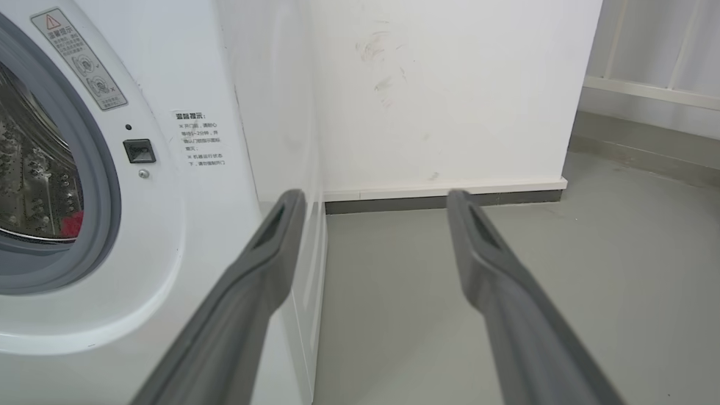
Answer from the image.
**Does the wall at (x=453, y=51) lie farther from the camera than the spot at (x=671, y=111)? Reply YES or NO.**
NO.

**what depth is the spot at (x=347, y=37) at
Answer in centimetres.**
79.2 centimetres.

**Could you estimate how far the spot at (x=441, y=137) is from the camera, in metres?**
0.915 metres.

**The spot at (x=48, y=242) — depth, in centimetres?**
47.4 centimetres.

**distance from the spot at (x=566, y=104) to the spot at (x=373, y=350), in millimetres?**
722 millimetres.

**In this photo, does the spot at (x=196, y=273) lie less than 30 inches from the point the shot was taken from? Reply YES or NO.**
YES.

